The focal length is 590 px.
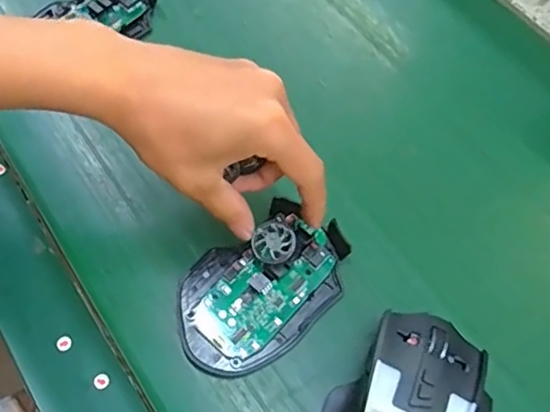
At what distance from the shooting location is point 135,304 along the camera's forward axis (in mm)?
351

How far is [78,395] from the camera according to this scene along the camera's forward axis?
31.6 cm

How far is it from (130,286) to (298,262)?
105mm

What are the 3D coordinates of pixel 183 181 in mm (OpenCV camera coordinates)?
(-47, -13, 298)

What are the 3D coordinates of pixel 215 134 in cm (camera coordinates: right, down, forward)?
(-3.0, -3.5, 28.5)

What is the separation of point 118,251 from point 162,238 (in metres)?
0.030

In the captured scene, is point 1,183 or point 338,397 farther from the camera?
point 1,183

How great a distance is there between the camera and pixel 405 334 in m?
0.333

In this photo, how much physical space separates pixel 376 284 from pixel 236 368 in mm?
136

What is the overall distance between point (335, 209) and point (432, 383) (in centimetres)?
17.3

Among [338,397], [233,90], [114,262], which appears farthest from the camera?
[114,262]

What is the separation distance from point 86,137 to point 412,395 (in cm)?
26.4

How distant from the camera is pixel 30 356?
323mm

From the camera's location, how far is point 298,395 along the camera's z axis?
332 millimetres

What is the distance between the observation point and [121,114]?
0.909 feet

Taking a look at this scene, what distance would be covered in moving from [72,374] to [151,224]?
0.351ft

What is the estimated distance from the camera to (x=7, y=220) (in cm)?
36.5

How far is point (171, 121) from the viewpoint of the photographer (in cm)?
27.9

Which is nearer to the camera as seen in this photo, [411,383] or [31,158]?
[411,383]

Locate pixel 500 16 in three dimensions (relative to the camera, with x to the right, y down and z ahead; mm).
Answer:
(183, -155, 500)

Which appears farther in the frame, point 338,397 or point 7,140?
point 7,140

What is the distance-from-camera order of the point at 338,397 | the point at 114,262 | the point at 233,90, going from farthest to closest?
the point at 114,262 > the point at 338,397 > the point at 233,90

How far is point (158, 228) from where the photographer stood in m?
0.381
